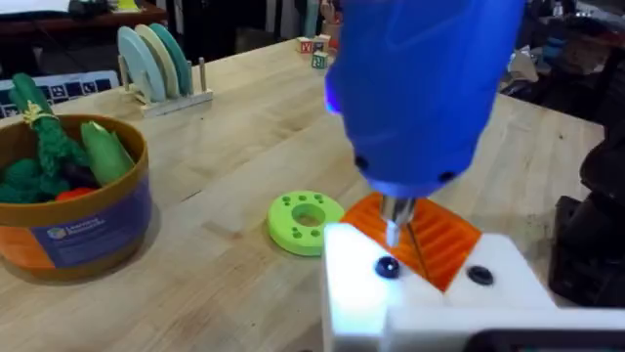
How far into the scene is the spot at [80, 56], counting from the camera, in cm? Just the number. 132.3
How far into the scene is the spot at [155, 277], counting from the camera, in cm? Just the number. 32.6
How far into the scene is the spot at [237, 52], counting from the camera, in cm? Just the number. 249.2
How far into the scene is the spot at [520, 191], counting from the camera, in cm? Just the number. 52.3
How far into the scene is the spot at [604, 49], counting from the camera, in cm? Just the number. 167.7
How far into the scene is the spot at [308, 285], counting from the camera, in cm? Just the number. 34.0
